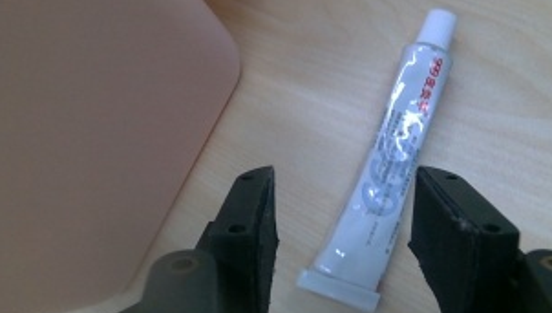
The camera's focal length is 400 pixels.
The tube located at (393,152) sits 15.9cm from the camera.
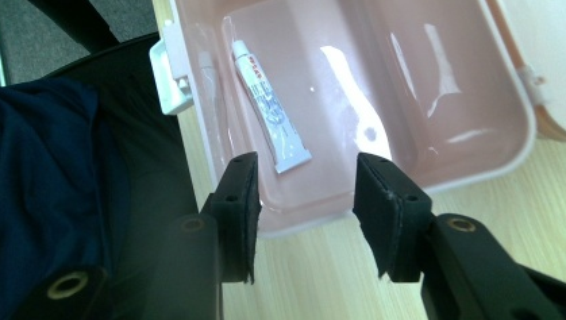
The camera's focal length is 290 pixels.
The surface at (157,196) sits 34.2cm from the camera.
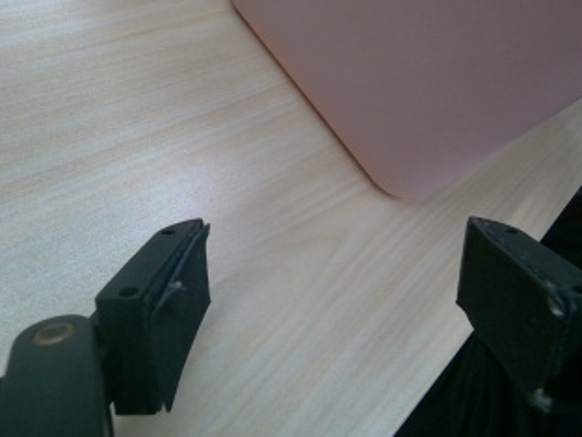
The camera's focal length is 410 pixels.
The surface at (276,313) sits 15.6cm from the camera.
